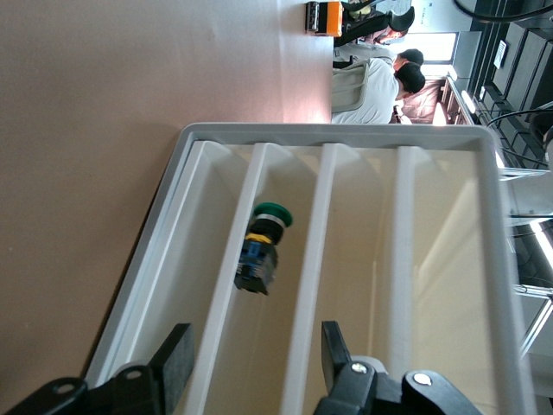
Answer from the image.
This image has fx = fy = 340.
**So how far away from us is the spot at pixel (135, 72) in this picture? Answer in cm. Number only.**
26.6

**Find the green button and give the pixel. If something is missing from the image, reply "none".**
(259, 251)

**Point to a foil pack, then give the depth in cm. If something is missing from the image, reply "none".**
none

